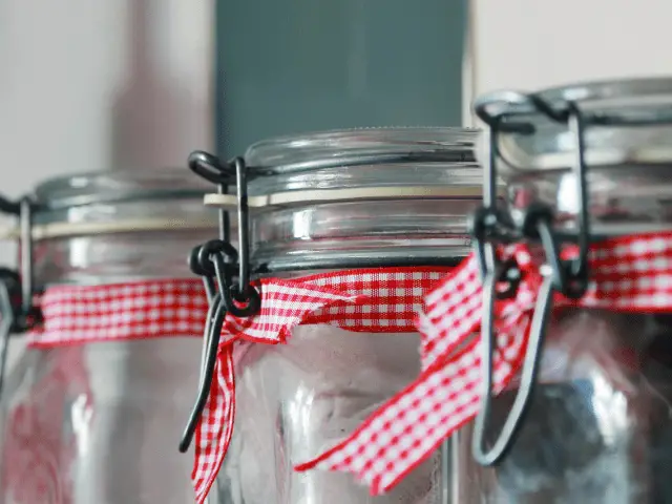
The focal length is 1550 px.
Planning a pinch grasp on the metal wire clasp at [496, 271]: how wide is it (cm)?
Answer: 2.3
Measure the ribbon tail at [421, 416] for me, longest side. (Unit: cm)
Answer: 5.8
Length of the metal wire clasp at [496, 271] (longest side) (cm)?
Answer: 7.5
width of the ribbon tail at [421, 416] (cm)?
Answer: 1.4
